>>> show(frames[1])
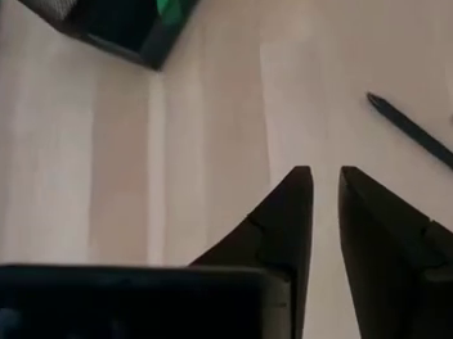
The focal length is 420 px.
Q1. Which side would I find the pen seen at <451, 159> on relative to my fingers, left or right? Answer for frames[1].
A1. The answer is right.

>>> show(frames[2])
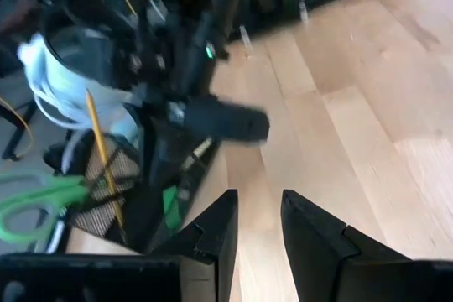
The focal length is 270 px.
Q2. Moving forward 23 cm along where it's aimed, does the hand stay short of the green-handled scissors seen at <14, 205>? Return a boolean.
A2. false

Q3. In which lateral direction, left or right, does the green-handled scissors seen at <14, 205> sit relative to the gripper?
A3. Left, as far as I can tell.

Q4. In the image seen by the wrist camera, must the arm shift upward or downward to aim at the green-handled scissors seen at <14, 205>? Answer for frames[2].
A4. Needs to go down.

